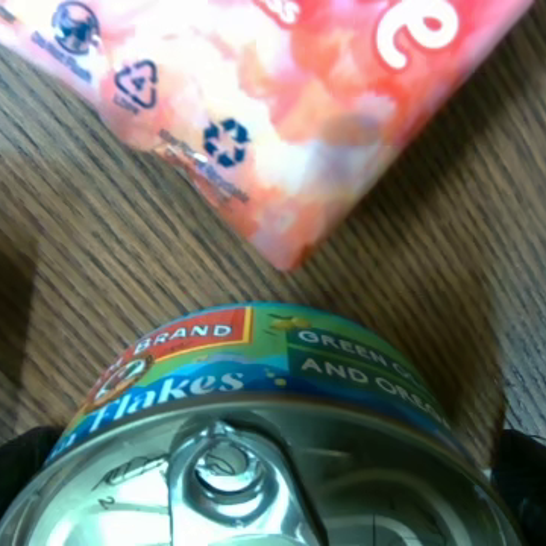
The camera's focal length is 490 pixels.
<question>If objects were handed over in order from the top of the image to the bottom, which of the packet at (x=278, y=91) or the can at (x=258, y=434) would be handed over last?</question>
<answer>the can</answer>
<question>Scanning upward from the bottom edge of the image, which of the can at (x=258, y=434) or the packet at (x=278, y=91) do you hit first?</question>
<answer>the can</answer>
